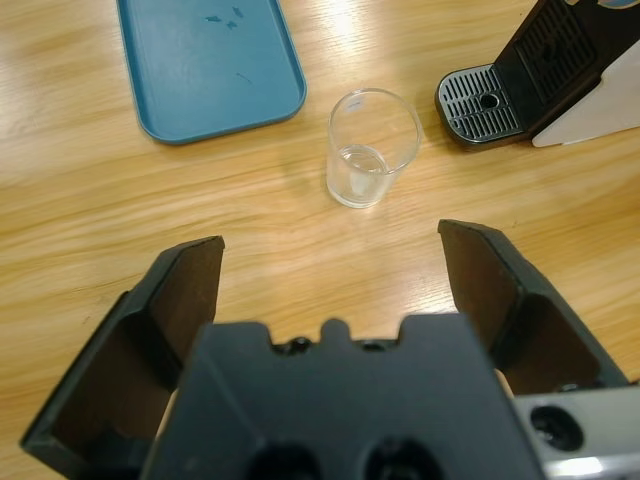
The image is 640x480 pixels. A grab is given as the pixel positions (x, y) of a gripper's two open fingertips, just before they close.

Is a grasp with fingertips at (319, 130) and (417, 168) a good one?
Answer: Yes

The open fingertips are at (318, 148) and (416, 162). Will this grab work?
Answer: Yes

